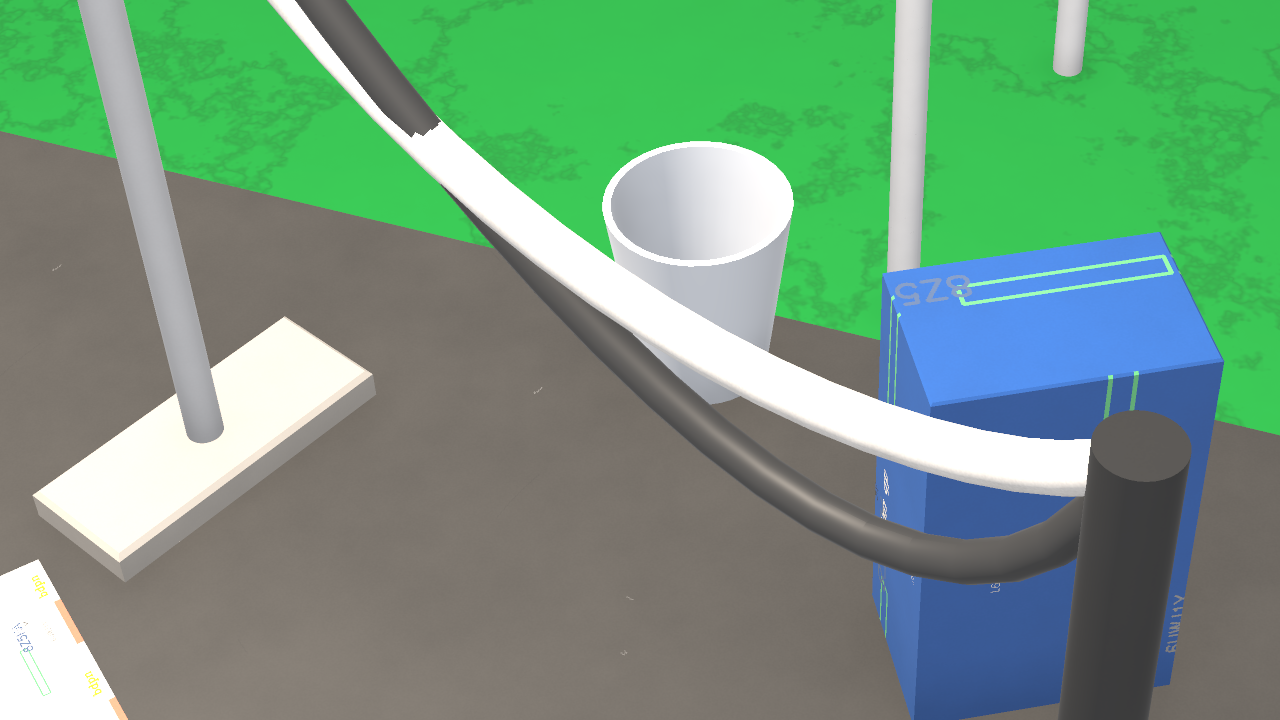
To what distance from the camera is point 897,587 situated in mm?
814

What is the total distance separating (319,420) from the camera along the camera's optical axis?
927 millimetres

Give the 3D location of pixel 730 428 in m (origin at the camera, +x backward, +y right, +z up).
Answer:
(-0.666, 0.025, -0.019)

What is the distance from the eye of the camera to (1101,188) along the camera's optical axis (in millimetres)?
2238

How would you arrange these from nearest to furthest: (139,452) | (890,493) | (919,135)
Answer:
(890,493) → (139,452) → (919,135)

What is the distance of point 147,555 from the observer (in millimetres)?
887

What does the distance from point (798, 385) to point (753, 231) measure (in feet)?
1.03

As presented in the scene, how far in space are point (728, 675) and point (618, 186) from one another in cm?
18.9

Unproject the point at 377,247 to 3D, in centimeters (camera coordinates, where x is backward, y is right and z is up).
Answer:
(-101.2, -10.8, 4.6)

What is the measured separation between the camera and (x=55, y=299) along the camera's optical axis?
998 mm

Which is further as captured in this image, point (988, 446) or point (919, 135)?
point (919, 135)

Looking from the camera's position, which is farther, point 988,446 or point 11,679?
point 11,679

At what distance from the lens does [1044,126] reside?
230.5 centimetres

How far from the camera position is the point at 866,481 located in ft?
2.97

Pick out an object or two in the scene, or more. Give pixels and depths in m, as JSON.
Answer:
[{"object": "cup", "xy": [704, 223], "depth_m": 0.942}]

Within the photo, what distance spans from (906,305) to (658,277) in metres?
0.16

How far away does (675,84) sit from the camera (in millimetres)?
2377

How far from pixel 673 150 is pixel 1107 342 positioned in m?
0.24
